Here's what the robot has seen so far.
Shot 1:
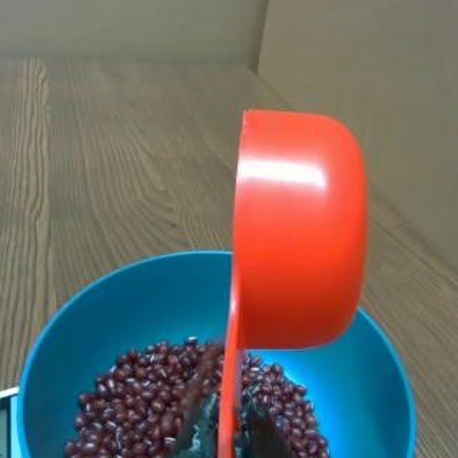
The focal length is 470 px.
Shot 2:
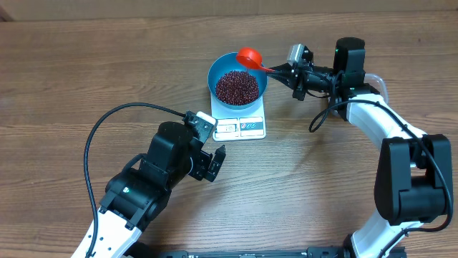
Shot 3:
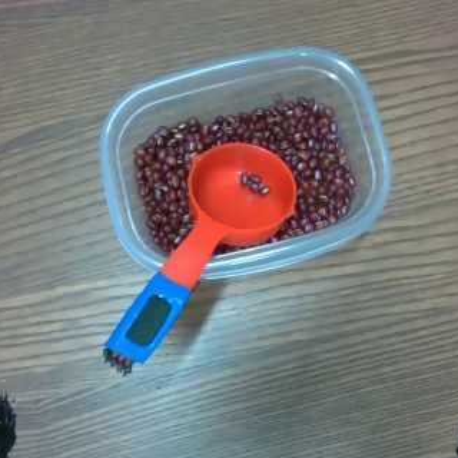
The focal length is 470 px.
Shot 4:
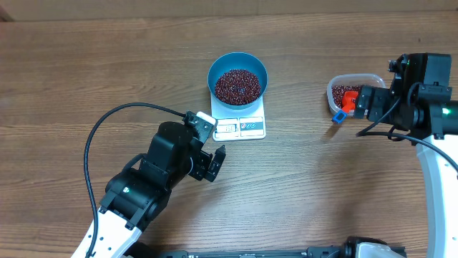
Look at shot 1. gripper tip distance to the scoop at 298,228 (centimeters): 4.2
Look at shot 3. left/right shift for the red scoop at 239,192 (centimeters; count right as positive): -0.3
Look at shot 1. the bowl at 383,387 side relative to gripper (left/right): right
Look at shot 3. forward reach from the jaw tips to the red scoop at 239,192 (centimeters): 20.8
